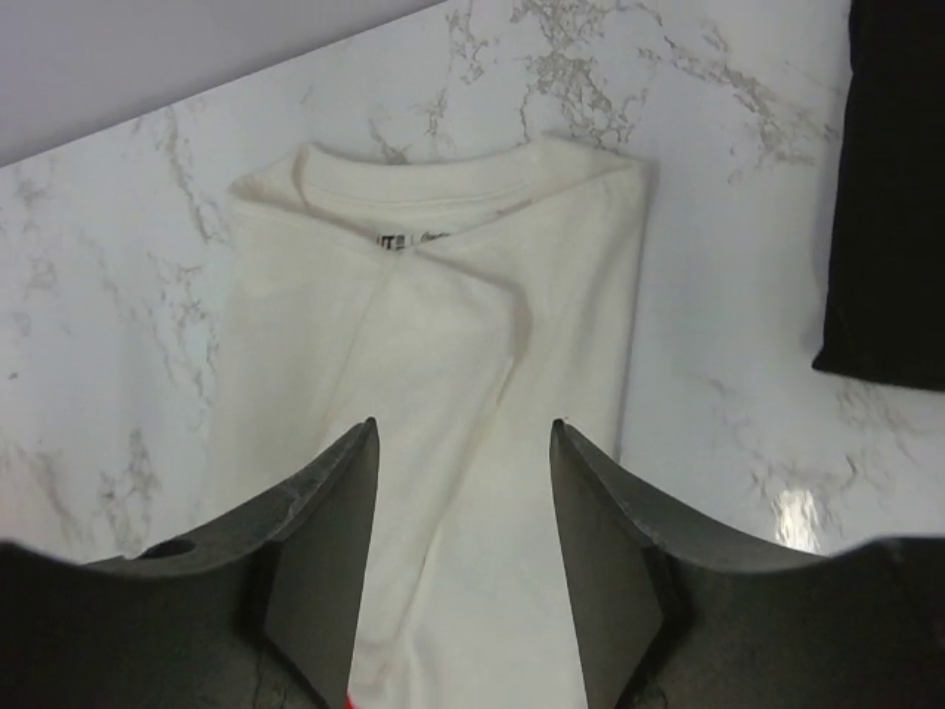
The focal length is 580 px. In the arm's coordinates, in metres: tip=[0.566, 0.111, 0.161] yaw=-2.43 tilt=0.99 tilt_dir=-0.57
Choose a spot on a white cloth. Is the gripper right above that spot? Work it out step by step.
White cloth: at (480, 333)
Where the gripper would land: (579, 415)
Offset right in the picture ≈ -0.050 m
Offset up in the picture ≈ 0.042 m
Picture right, in the arm's axes = (cos(yaw), sin(yaw)) = (cos(-2.43), sin(-2.43)) = (-0.757, -0.653)
Picture up, in the arm's axes = (-sin(yaw), cos(yaw)) = (0.653, -0.757)
Move = offset right × picture right + offset up × picture up = -0.050 × (-0.757, -0.653) + 0.042 × (0.653, -0.757) = (0.065, 0.001) m
New position = tip + move = (0.566, 0.111) + (0.065, 0.001) = (0.631, 0.112) m
Distance to move = √(0.065² + 0.001²) = 0.065 m
Lined up (within 0.02 m)? 0.065 ≥ 0.02, so no
